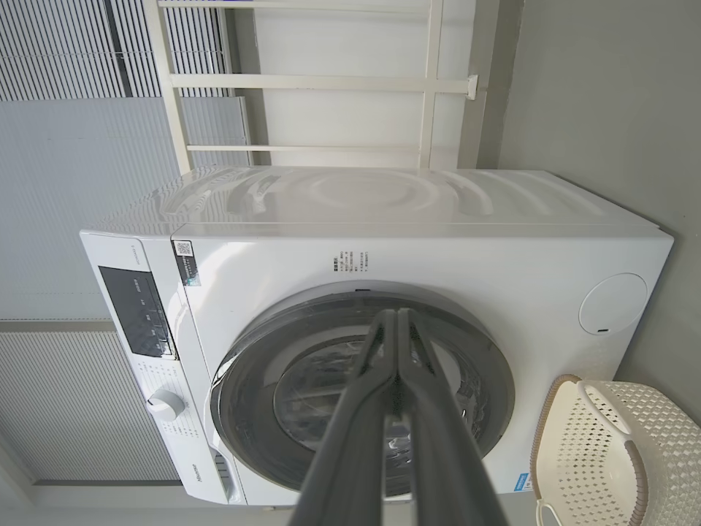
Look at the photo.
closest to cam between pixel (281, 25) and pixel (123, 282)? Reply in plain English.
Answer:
It looks like pixel (123, 282) is nearer.
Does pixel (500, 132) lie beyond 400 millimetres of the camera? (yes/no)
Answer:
yes
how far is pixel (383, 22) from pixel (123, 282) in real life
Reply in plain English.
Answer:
Roughly 962 millimetres.
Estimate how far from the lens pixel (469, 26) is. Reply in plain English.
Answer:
I'd estimate 1004 millimetres.
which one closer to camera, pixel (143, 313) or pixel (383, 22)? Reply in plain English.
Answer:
Closer: pixel (143, 313)
